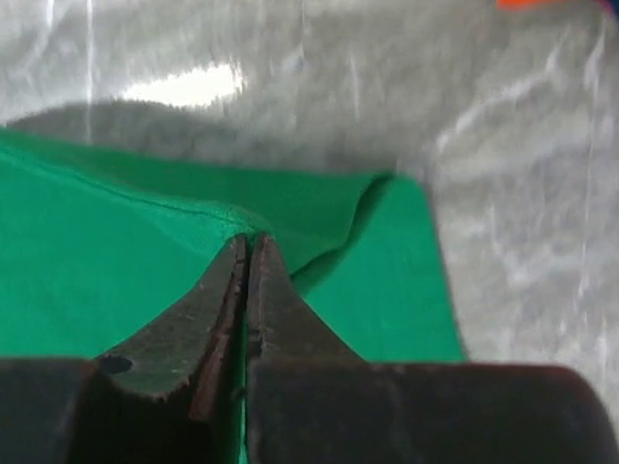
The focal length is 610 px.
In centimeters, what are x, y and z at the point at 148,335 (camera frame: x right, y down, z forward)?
(-2.3, 1.5, 8.8)

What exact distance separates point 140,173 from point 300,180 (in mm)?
70

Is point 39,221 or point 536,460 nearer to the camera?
point 536,460

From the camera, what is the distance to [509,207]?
262 mm

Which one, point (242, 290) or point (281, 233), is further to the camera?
point (281, 233)

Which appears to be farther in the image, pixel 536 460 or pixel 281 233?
pixel 281 233

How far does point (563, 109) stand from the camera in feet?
0.821

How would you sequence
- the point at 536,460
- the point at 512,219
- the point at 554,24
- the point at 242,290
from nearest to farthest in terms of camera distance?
the point at 536,460, the point at 242,290, the point at 554,24, the point at 512,219

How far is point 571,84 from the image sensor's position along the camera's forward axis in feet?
0.813

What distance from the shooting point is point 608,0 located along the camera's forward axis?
19.0 centimetres

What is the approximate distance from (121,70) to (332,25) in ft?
0.322

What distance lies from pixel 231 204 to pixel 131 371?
186mm

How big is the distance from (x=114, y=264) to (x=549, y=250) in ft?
0.622

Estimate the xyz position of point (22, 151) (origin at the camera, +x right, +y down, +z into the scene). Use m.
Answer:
(-0.125, -0.035, 0.256)

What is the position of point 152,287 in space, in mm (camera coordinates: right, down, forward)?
(-71, 25, 276)

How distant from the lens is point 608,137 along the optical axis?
25.1 cm

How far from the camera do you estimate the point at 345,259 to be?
0.274m

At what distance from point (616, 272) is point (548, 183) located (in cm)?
4.7

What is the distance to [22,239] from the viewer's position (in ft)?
0.892

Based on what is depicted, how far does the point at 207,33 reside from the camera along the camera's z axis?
26.1cm

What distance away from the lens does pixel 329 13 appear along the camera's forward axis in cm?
25.2

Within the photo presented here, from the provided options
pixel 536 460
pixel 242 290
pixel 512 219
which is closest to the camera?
pixel 536 460

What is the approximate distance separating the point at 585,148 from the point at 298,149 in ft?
0.389
